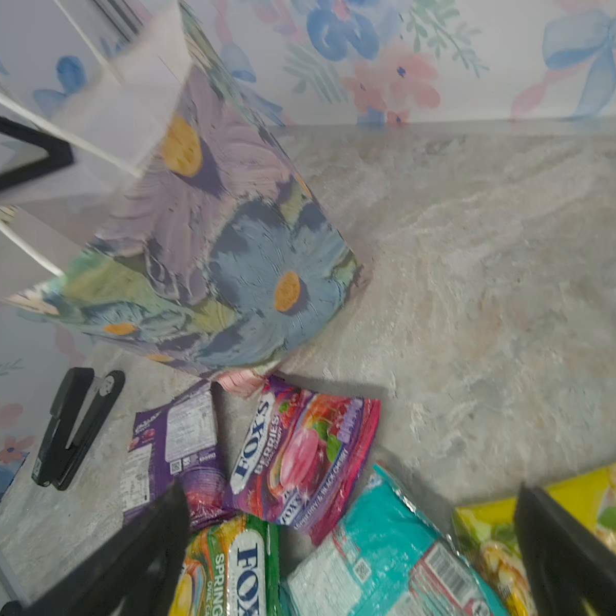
In a mirror-image copy of this picture, where would the teal packet seen at <385, 565> be relative to the yellow packet seen at <614, 499>: left or right?
Answer: right
Suppose someone at the camera is told the teal packet seen at <385, 565> is rightward of the yellow packet seen at <614, 499>. Were they told the truth?
Answer: no
